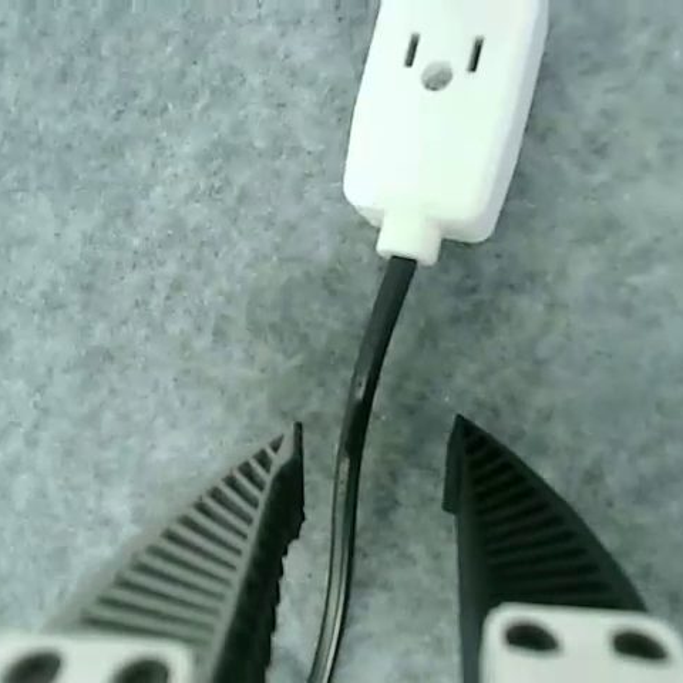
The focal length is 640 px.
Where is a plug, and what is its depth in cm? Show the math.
Location: (450, 71)
Edge pixels: (356, 102), (520, 141)
Span in the image = √((520 - 356)² + (141 - 102)²) = 169 px
Actual span ≈ 3.2 cm
Depth = focal length × actual span / span in the image = 640 × 3.2 / 169 = 12.1 cm
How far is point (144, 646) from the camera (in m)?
0.073
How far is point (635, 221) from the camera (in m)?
0.124
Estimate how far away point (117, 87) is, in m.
0.168
